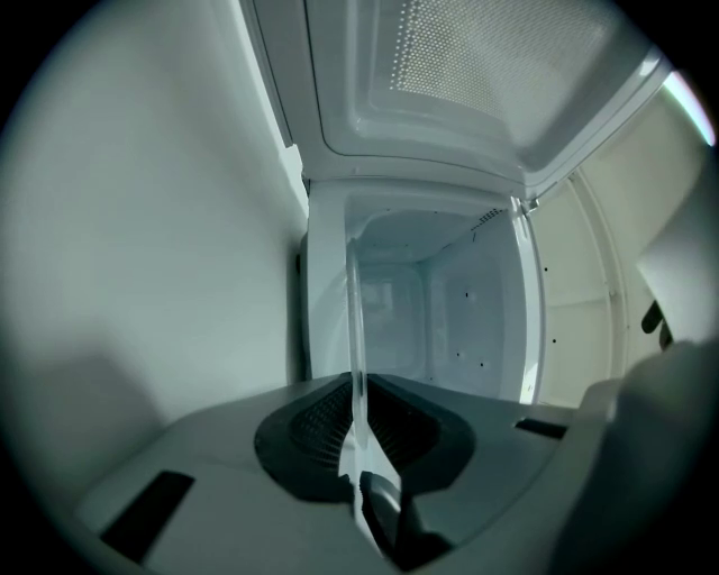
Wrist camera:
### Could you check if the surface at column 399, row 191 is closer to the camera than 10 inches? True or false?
true

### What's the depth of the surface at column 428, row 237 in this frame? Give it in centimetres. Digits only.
24.8

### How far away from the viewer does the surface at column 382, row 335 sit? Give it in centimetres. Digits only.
37.8

